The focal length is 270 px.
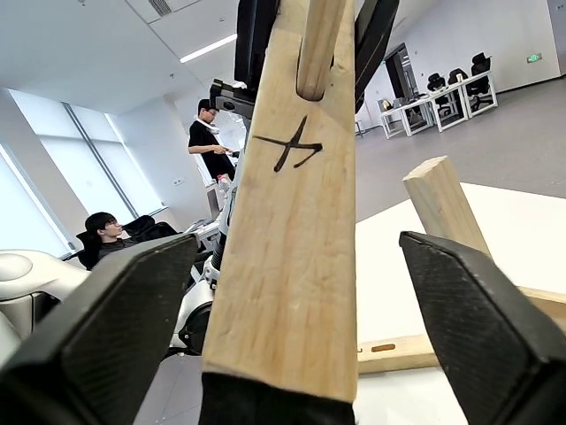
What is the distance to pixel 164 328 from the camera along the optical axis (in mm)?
77

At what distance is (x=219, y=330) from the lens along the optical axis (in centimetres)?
7.4

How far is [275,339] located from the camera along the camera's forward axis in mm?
71

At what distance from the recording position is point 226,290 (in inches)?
3.07

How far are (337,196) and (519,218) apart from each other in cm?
57.4

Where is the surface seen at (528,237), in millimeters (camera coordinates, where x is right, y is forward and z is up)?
(385, 440, -21)

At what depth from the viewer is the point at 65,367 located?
4.7 centimetres

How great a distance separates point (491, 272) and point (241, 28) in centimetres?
14.5

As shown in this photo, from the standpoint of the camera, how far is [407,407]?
287 millimetres

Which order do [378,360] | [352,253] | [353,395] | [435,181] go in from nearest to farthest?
[353,395] < [352,253] < [435,181] < [378,360]

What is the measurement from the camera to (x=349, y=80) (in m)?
0.111

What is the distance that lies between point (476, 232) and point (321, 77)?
0.549ft

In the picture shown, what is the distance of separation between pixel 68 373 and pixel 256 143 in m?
0.078

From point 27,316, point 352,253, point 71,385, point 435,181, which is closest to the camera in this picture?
point 71,385

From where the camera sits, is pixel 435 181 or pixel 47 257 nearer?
pixel 435 181

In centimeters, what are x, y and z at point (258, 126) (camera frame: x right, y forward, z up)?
(-1.3, 9.8, 3.6)

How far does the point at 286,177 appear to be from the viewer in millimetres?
92

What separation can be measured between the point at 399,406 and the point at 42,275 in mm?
381

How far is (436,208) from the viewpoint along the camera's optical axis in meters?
0.186

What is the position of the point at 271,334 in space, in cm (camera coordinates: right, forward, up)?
(-0.6, 7.2, -2.9)

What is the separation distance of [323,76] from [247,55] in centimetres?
5.7

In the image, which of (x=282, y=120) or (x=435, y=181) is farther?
(x=435, y=181)
